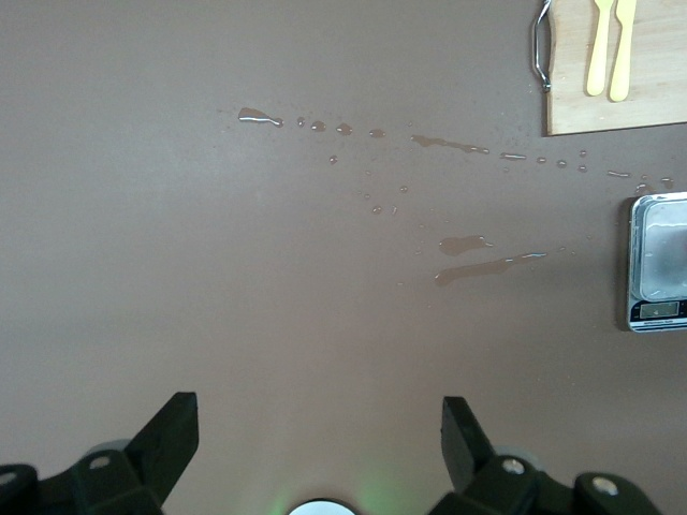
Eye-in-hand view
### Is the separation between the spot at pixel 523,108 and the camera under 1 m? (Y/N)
Y.

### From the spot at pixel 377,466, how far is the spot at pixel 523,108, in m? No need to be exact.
0.60 m.

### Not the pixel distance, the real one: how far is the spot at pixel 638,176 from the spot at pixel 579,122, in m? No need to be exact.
0.12 m.

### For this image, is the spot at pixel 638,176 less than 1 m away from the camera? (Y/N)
Y.

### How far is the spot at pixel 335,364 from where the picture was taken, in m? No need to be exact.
0.66 m.

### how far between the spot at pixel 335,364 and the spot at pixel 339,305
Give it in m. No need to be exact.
0.10 m.

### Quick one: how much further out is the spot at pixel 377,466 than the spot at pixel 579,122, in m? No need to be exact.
0.13 m.

